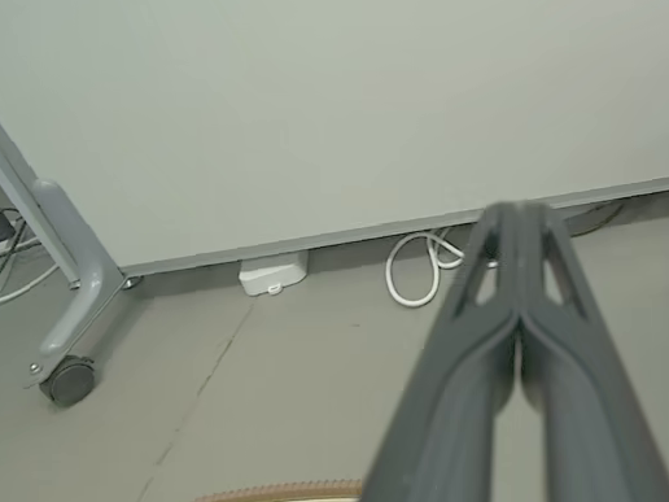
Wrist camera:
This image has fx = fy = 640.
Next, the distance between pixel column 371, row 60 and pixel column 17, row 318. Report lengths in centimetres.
Straight line: 80.6 centimetres.

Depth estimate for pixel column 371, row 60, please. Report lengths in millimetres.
It's roughly 751 millimetres from the lens.

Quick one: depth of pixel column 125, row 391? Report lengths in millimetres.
Its depth is about 965 millimetres.

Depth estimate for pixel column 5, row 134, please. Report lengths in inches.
About 37.9 inches from the camera.

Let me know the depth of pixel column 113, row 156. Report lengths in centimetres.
The depth is 94.2 centimetres.

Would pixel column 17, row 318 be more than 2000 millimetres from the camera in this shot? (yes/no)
no

